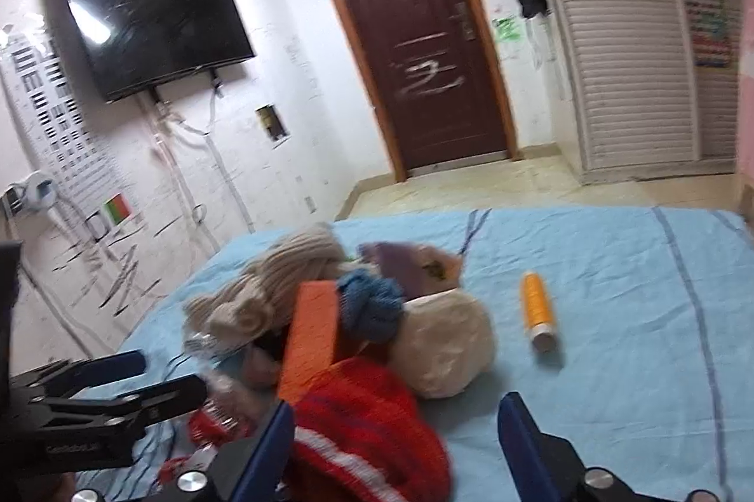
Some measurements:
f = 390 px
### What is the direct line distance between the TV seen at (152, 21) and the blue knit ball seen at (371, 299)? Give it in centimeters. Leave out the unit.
139.4

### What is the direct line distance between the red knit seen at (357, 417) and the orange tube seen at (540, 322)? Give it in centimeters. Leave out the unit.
11.3

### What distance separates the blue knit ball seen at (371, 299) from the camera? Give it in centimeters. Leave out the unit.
18.8

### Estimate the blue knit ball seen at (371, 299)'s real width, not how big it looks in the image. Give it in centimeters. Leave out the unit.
3.1

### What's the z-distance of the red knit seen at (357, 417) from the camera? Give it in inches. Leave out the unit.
5.6

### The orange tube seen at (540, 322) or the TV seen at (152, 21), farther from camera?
TV

